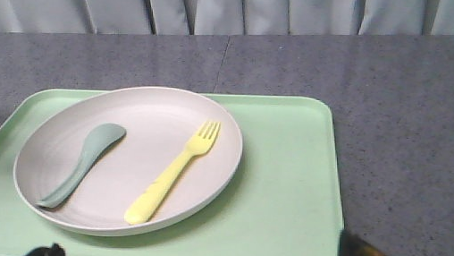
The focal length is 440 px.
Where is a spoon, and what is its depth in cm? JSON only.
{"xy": [105, 133], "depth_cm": 48.2}
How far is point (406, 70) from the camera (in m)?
0.575
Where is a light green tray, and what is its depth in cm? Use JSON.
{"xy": [266, 235], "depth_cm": 37.4}
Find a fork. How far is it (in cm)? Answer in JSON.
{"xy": [201, 142], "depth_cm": 47.1}
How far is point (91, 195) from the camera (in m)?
0.428
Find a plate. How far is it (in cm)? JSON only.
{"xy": [159, 117], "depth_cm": 51.4}
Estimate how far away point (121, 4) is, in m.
0.713
